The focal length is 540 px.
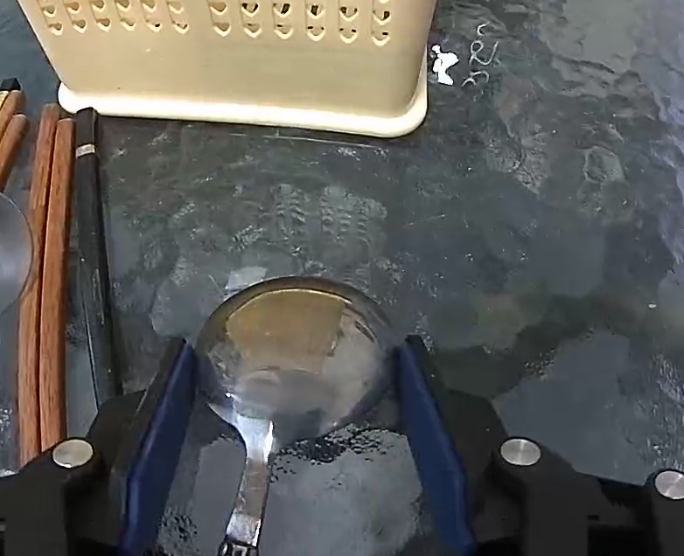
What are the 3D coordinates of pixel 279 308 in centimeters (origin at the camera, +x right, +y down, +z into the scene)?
(-1.4, 0.7, 12.3)

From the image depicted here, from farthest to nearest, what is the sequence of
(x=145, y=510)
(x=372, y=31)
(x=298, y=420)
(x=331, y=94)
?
(x=331, y=94) → (x=372, y=31) → (x=298, y=420) → (x=145, y=510)

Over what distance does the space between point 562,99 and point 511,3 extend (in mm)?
62

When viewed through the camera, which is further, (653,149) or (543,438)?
(653,149)

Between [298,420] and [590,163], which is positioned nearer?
[298,420]

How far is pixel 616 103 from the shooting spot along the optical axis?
0.607 ft

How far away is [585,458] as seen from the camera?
5.00 inches

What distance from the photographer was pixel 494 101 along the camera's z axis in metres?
0.18

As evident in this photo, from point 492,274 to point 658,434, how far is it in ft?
0.23

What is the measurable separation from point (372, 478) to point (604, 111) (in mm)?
156

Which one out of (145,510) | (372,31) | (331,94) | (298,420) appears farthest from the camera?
(331,94)

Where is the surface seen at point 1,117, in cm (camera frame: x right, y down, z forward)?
(-12.6, -5.7, 16.5)

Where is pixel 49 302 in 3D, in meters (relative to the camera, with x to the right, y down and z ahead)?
(-0.080, 0.008, 0.133)

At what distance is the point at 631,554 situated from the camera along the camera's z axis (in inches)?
2.68

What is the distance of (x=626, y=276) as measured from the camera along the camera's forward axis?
151 millimetres

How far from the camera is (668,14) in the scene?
0.22 metres

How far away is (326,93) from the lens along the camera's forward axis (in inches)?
6.29

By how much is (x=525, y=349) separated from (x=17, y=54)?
0.765ft

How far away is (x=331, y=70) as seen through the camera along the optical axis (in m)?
0.15

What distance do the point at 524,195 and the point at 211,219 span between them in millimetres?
98

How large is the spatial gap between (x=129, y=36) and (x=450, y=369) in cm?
13.4

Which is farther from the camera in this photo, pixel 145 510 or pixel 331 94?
pixel 331 94

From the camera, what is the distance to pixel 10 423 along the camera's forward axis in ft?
0.39
